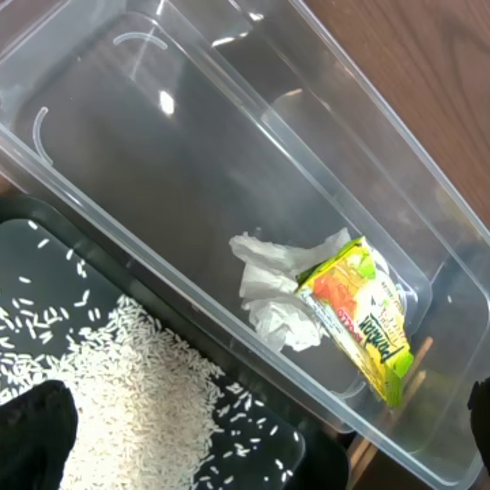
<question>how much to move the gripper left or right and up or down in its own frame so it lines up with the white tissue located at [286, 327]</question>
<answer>right 1.0 cm, then down 8.8 cm</answer>
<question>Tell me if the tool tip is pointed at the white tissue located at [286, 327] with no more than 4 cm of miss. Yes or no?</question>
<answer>no</answer>
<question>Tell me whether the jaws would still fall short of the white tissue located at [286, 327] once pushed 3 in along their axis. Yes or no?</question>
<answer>yes</answer>
